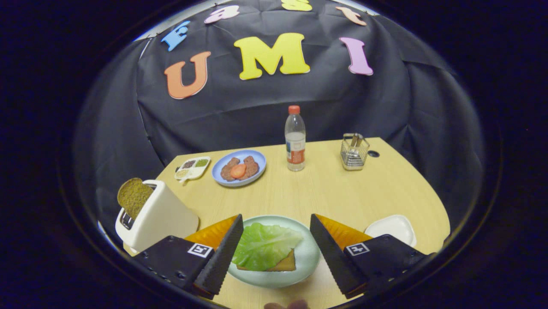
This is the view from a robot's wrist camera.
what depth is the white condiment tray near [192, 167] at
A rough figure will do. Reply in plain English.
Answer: The camera is 54 centimetres from the white condiment tray near [192, 167].
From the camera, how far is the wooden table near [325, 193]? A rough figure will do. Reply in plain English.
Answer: 37 centimetres, roughly.
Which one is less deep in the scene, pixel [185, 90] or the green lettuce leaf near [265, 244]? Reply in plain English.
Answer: Pretty sure it's the green lettuce leaf near [265, 244].
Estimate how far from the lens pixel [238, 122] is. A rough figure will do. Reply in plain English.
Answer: Depth: 72 centimetres.
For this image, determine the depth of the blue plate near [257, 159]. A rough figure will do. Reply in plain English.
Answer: About 54 centimetres from the camera.
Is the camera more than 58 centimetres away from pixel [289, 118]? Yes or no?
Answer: no
